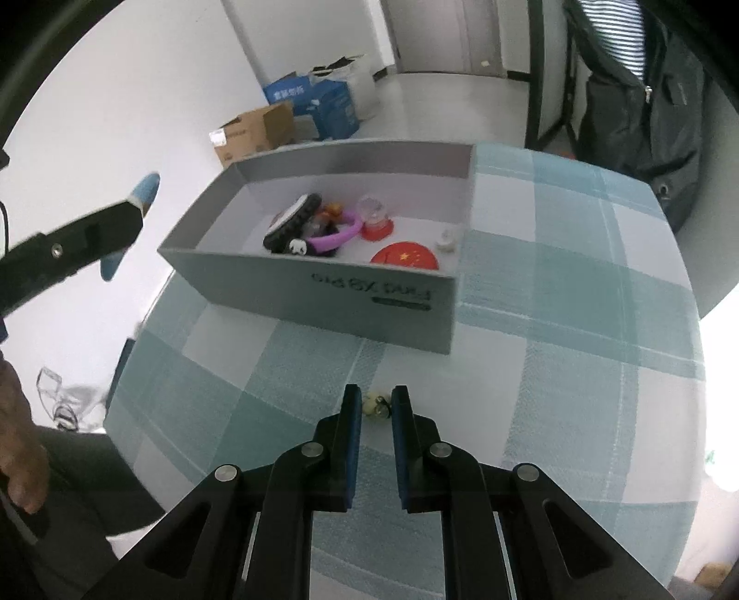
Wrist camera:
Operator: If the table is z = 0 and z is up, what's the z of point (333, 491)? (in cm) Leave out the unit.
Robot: 5.9
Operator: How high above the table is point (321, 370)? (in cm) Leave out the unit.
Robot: 0.0
